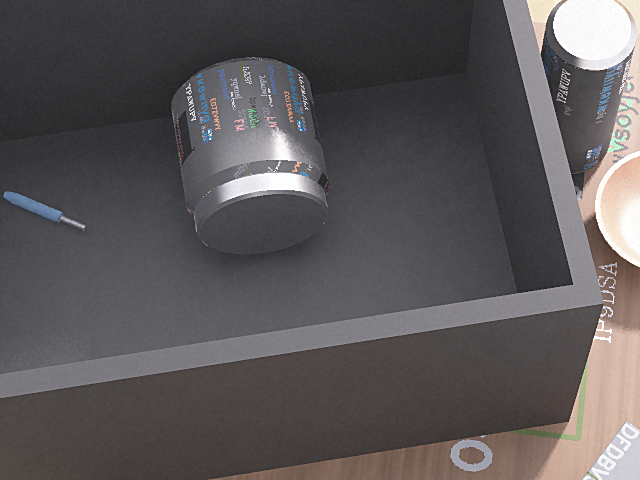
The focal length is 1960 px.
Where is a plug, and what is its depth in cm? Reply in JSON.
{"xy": [41, 209], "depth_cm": 122.2}
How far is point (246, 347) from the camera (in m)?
1.01
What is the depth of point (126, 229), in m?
1.22
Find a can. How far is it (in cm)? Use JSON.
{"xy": [587, 73], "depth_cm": 112.9}
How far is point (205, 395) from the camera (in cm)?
103.6
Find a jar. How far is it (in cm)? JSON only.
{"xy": [250, 155], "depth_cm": 114.7}
